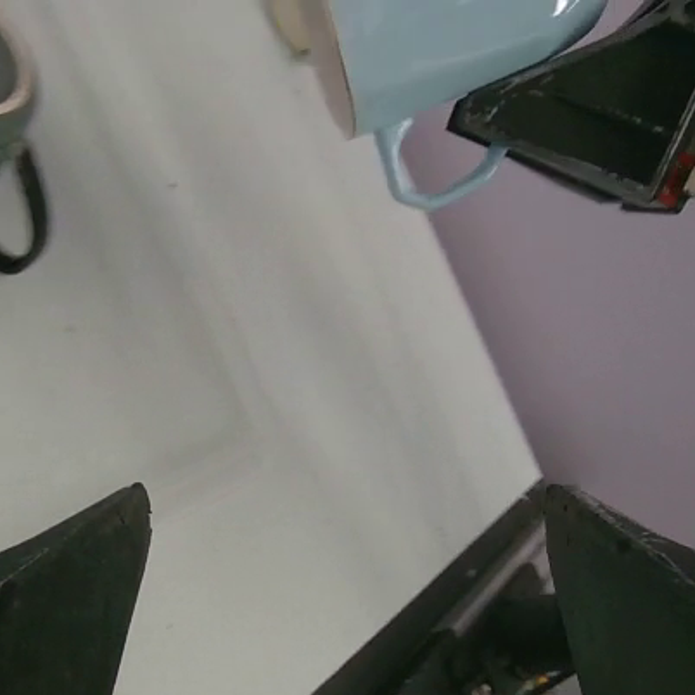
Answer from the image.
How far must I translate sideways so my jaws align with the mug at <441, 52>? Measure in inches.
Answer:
1.3 in right.
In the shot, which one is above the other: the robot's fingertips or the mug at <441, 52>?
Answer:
In the shot, the mug at <441, 52> is above the robot's fingertips.
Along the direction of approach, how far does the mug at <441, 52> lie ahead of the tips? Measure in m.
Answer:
0.166 m from the fingertips.
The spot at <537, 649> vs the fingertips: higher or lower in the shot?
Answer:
The spot at <537, 649> is lower in the shot.
